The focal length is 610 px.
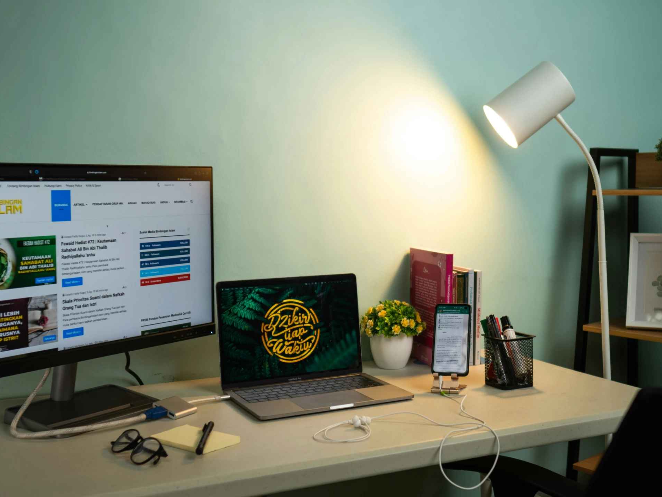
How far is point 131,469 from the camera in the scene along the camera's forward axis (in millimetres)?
1020

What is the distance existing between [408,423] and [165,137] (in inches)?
34.9

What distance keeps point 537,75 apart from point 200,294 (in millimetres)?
1075

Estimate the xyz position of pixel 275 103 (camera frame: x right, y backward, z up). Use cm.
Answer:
(-15, -163, 39)

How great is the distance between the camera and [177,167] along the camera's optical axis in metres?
1.36

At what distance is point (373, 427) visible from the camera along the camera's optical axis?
47.0 inches

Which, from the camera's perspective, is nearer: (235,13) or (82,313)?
(82,313)

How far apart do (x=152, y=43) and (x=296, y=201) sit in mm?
529

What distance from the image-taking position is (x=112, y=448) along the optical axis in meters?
1.10

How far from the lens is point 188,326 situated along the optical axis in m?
1.41

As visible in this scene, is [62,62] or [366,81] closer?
[62,62]

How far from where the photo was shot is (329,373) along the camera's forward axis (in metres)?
1.52

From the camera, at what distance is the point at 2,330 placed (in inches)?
44.7

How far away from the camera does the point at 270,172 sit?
1631mm

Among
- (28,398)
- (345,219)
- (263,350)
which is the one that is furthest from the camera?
(345,219)

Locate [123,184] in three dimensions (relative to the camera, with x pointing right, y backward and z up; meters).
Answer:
(-0.43, -1.28, 0.13)

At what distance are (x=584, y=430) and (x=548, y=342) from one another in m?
0.94

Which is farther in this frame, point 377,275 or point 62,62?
point 377,275

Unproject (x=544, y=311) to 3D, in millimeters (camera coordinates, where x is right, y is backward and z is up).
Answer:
(757, -2121, -222)

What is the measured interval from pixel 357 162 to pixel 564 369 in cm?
80

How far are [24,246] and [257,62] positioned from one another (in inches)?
29.7

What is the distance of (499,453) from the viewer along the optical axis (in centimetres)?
121

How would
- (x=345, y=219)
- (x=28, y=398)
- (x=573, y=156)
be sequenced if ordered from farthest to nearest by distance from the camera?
1. (x=573, y=156)
2. (x=345, y=219)
3. (x=28, y=398)
